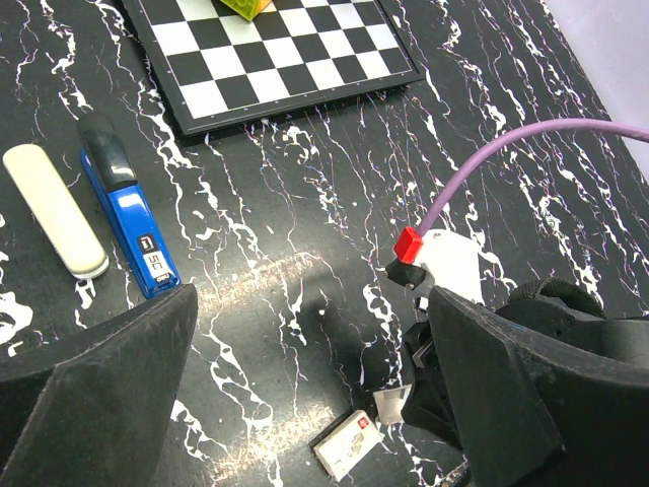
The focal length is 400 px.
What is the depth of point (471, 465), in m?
0.111
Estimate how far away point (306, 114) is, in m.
0.448
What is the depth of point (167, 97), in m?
0.373
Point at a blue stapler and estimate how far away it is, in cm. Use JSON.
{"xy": [104, 161], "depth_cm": 30.1}
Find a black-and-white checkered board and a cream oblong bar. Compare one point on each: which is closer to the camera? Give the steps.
Black-and-white checkered board: pixel (228, 70), depth ≈ 40.3 cm
Cream oblong bar: pixel (30, 167), depth ≈ 28.8 cm
Depths: 28.8 < 40.3
Closer: cream oblong bar
